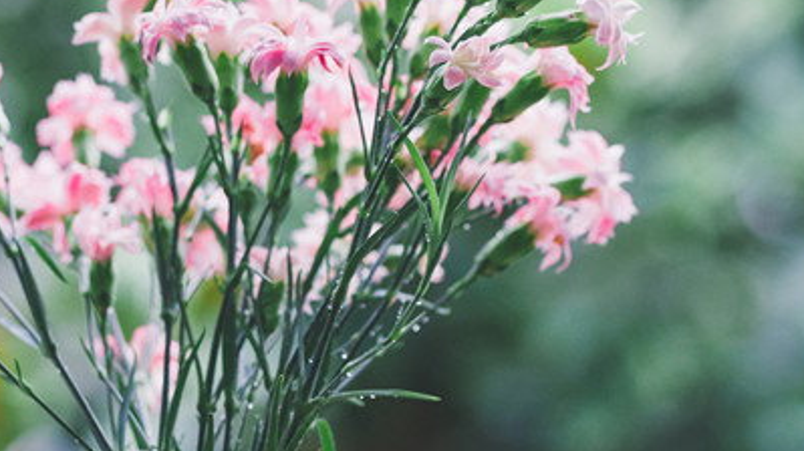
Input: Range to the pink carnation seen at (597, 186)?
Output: 55.1 centimeters
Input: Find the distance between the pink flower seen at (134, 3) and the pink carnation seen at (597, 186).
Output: 16.1 centimeters
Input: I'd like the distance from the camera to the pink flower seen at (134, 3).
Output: 54.8 centimeters
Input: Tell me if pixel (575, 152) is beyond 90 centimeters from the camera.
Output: no
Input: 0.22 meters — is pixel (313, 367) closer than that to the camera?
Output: no
